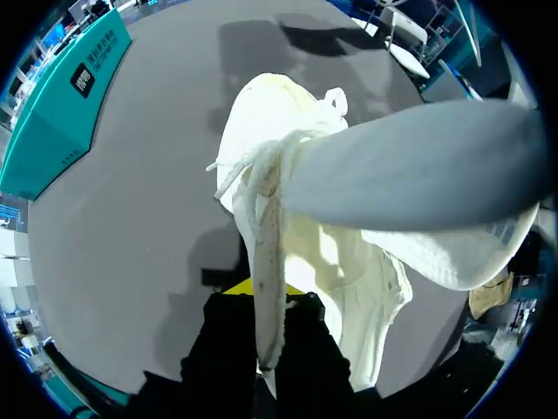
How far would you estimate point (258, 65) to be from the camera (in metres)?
0.201

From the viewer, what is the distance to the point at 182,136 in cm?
17.7

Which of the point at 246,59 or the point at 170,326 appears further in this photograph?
the point at 246,59

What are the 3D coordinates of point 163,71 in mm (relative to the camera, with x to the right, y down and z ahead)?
(-175, -219, 192)

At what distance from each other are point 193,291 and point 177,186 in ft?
0.349

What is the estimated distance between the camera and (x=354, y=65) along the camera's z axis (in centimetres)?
21.9

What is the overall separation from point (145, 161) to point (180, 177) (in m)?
0.057

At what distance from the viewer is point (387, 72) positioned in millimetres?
227

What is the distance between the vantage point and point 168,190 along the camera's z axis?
0.168 meters

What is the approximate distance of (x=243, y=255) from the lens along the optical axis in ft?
0.542

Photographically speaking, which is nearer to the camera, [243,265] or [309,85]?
[243,265]

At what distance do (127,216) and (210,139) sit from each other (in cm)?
12.8

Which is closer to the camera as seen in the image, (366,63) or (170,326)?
(170,326)

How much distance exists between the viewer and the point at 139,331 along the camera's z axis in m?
0.139

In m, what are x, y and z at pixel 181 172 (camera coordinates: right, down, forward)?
(-0.094, -0.038, 0.171)

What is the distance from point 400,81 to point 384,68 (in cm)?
4.0

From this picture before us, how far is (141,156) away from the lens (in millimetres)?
170
